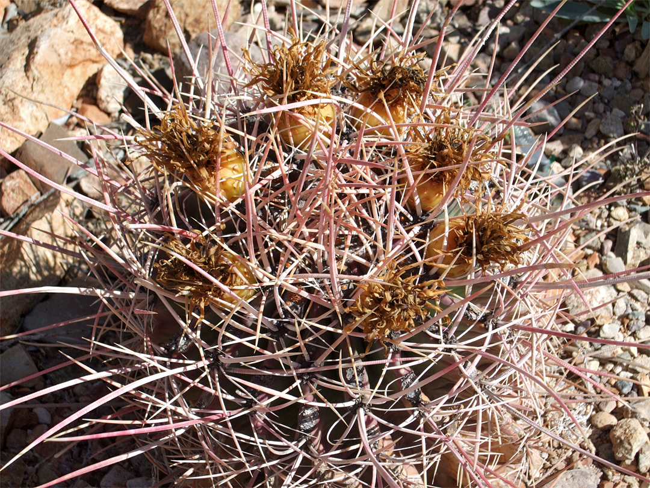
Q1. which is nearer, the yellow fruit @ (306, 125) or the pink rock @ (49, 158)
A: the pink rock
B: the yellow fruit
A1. B

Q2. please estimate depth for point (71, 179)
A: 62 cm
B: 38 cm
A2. A

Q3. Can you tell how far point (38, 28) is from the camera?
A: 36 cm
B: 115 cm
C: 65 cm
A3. C

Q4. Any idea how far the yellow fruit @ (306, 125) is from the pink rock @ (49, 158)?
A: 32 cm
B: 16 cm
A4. A

